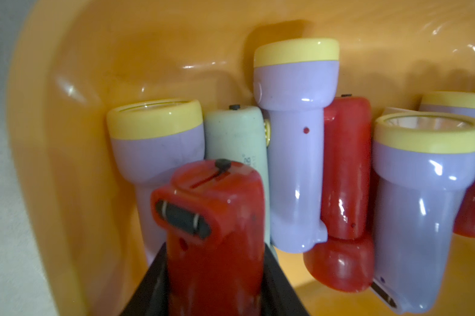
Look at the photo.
Question: Need the left-right offset of the red flashlight @ [339, 262] wrt the fingertips.
Answer: 7.9 centimetres right to line up with the red flashlight @ [339, 262].

Question: In gripper-forward terms, how far away is the red flashlight @ [339, 262] from the tips?
Answer: Around 2.2 centimetres to go.

Question: In the picture from the camera on the wrist, what's the up/down difference between the red flashlight @ [339, 262] and the gripper's direction line?
Answer: Nudge it 4.0 centimetres down.

